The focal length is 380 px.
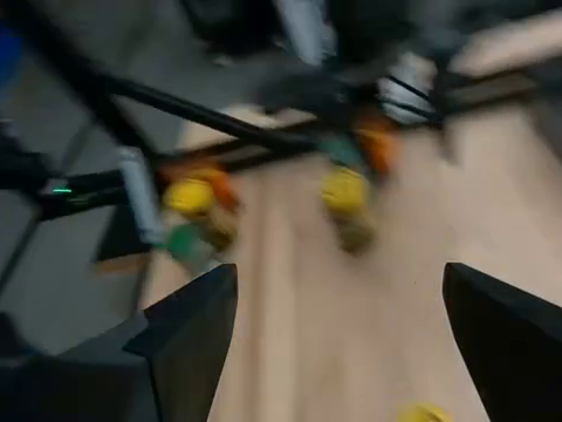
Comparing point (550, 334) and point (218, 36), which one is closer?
point (550, 334)

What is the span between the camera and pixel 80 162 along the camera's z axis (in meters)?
2.478

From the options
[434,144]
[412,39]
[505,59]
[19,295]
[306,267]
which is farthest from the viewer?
[19,295]

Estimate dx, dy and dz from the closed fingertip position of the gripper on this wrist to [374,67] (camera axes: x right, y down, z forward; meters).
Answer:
(0.049, -0.121, 0.158)

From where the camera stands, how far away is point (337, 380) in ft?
1.270

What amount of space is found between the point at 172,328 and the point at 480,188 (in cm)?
48.3

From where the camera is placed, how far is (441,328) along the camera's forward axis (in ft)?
1.247

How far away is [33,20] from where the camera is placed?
44.7 cm

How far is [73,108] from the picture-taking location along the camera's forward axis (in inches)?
120.55

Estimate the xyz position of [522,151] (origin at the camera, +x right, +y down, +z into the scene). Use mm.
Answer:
(317, -78, 474)

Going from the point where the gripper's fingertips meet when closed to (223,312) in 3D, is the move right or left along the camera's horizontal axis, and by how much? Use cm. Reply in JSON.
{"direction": "left", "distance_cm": 3.1}

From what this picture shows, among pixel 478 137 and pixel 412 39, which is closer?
pixel 412 39

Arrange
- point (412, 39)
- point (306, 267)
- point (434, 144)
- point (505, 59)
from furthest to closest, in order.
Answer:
point (505, 59) → point (434, 144) → point (306, 267) → point (412, 39)

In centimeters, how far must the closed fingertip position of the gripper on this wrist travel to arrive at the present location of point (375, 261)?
36.2

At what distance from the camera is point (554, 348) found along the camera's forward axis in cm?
6.1

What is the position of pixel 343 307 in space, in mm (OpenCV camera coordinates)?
(73, 112, 433)

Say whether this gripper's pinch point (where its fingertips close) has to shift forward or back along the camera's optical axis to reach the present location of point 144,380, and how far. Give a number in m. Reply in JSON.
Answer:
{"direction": "back", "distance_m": 0.050}

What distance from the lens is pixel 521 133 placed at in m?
0.492

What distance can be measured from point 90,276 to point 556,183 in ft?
6.359

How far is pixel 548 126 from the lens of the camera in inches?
17.66

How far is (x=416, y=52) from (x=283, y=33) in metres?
2.442

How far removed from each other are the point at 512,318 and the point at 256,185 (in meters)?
0.548

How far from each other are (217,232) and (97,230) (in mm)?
1805

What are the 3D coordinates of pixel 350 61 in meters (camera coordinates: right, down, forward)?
(0.050, -0.107, 0.267)

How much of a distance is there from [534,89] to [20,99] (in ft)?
13.686

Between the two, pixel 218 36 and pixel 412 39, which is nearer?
pixel 412 39

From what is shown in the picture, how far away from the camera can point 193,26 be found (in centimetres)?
251.9
